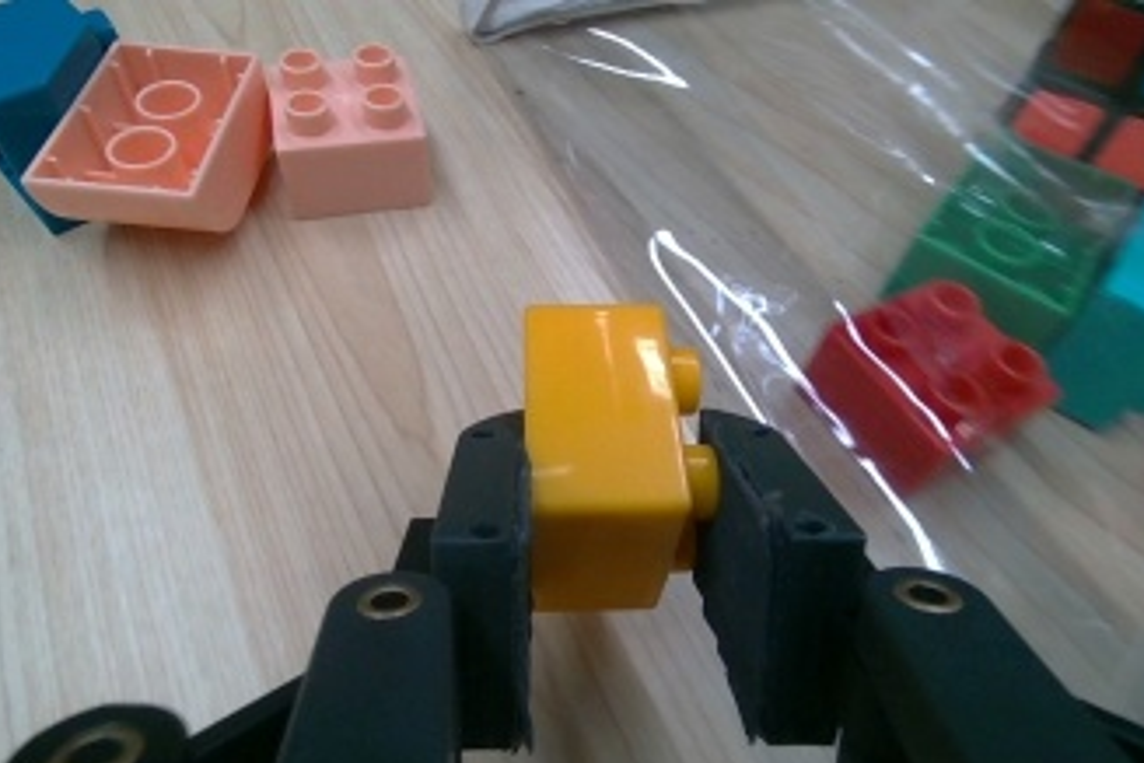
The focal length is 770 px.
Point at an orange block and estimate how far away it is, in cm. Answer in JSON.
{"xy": [344, 103], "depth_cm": 16.6}
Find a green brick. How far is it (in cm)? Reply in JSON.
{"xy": [1019, 236], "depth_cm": 15.5}
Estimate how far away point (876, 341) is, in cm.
13.8
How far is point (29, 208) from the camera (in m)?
0.169
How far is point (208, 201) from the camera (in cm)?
14.6
